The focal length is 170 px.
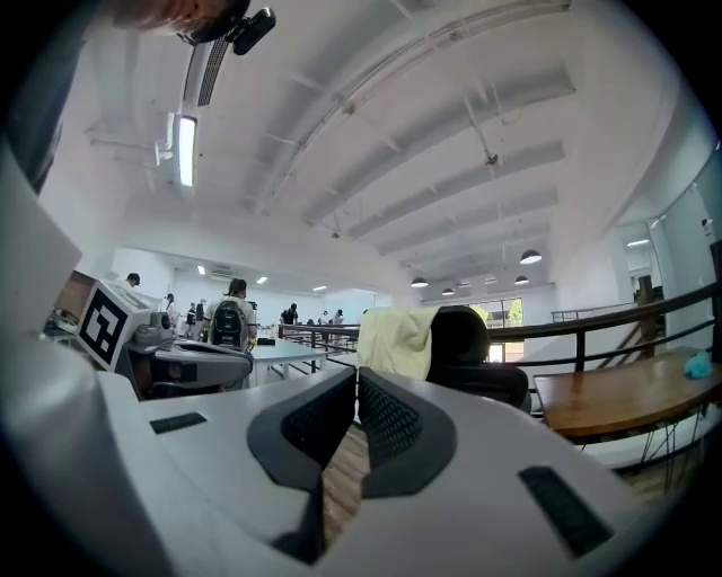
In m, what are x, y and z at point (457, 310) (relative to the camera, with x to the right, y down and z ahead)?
(0.195, 0.050, 0.320)

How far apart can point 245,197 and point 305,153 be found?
1627 millimetres

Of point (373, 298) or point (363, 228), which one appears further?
point (373, 298)

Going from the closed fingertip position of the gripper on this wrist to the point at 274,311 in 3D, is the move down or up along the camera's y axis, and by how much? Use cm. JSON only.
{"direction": "down", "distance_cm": 73.6}

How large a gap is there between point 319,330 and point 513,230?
539.3cm

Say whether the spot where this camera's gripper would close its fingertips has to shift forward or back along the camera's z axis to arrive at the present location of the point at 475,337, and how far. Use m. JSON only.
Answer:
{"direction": "forward", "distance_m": 0.239}

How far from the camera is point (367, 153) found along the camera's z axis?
237.5 centimetres

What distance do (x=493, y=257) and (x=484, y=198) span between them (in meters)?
2.727

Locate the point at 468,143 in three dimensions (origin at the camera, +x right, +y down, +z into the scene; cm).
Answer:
(169.8, -226.6, 196.9)

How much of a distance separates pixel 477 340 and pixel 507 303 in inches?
272.20

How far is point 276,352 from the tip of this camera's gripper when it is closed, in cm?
201.8

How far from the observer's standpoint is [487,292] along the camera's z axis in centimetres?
544.9

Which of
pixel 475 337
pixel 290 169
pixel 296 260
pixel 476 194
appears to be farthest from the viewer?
pixel 296 260

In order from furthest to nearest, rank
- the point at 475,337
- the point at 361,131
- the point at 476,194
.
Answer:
the point at 476,194, the point at 361,131, the point at 475,337

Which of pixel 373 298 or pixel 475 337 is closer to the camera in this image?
pixel 475 337

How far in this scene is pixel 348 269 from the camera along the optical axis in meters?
4.998

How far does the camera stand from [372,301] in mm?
6004

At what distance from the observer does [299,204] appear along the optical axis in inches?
138.38

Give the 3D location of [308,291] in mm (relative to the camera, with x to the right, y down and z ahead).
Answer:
(-1748, 169, 5474)

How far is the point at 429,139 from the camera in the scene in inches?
78.09

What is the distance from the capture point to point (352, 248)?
510.6 cm

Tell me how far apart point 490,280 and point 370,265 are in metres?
4.473

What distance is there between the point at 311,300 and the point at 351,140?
456.9 cm

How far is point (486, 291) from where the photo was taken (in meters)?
5.480

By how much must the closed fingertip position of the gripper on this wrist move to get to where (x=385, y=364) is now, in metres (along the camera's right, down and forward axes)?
(0.055, 0.107, 0.221)

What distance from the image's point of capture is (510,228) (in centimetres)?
358.9

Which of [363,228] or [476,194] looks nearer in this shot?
[476,194]
